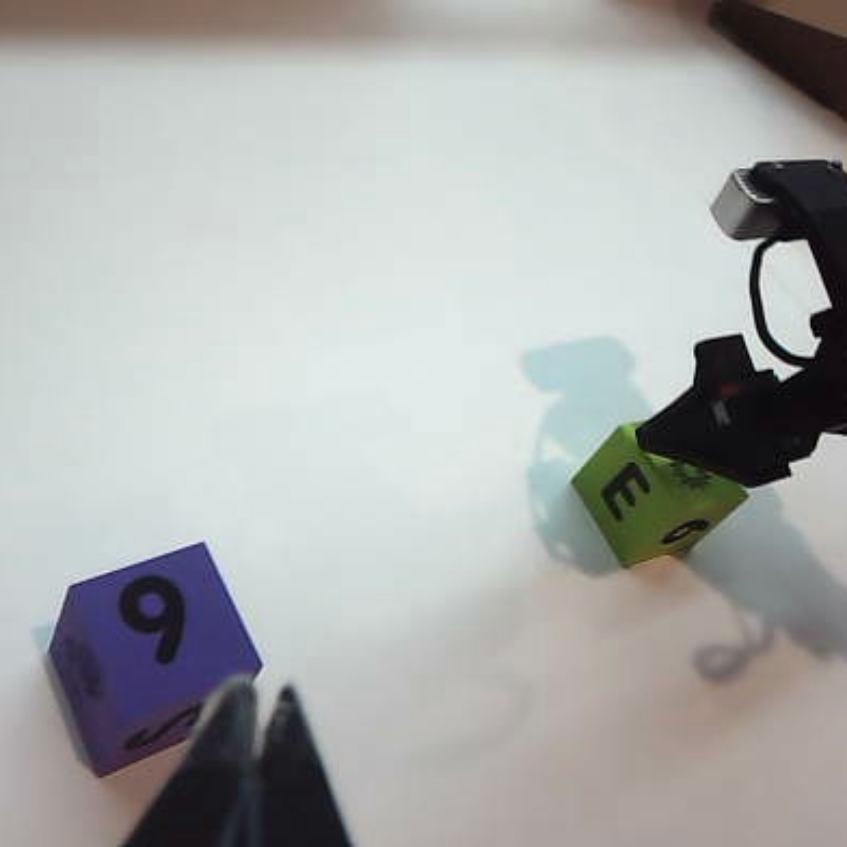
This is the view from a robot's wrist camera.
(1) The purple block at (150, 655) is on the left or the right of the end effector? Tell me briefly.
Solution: Confirmed: left.
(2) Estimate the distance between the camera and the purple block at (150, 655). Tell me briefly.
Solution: I'd say 0.322 m.
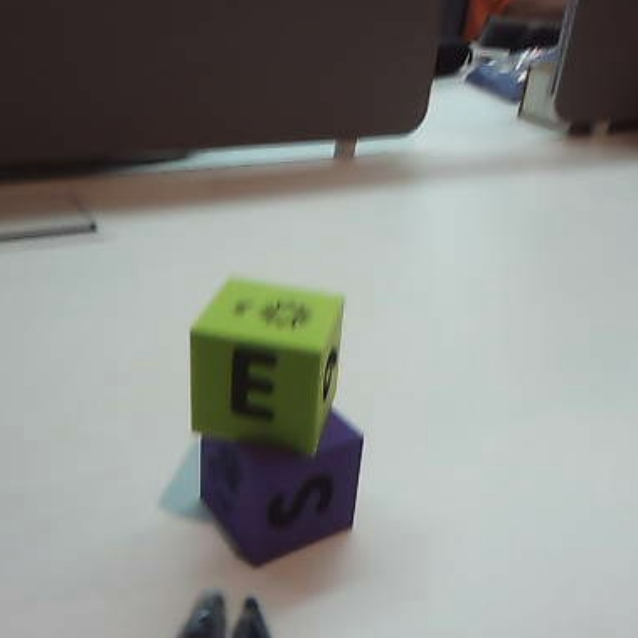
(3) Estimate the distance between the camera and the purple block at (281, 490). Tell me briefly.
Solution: I'd say 0.299 m.
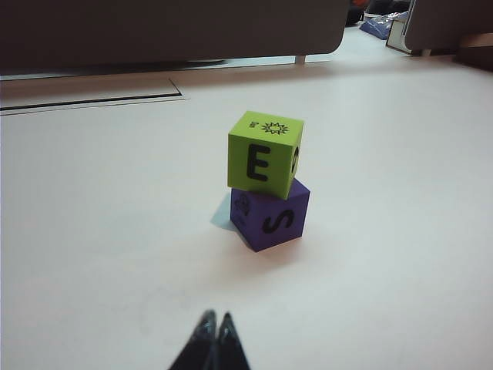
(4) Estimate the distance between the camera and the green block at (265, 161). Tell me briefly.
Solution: I'd say 0.269 m.
